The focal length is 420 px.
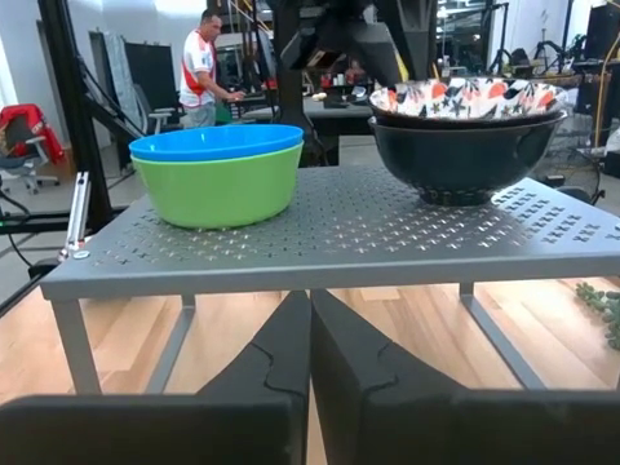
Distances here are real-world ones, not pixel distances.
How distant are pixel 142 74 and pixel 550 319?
475.7cm

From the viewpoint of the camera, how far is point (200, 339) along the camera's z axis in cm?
41.6

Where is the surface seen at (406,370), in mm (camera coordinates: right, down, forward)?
(15, 21, 66)

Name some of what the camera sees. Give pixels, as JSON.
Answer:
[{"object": "person", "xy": [204, 71]}]

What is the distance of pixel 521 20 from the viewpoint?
4241 mm

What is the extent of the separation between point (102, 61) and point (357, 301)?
4.364 m

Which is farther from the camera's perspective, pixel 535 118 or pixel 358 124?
pixel 358 124

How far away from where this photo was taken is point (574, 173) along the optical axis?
3634 millimetres

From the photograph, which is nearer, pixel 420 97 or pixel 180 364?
pixel 420 97

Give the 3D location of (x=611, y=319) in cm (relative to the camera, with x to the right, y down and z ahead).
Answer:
(28.5, 8.3, 42.0)

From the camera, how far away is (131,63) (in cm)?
424.7

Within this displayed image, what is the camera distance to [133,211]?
0.308m

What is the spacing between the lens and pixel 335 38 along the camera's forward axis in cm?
34.2

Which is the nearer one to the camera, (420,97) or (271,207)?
(271,207)

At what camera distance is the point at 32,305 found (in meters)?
0.490

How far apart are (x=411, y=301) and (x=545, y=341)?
129mm

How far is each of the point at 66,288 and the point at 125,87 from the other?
460.2 centimetres

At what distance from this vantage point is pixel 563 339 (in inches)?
15.77
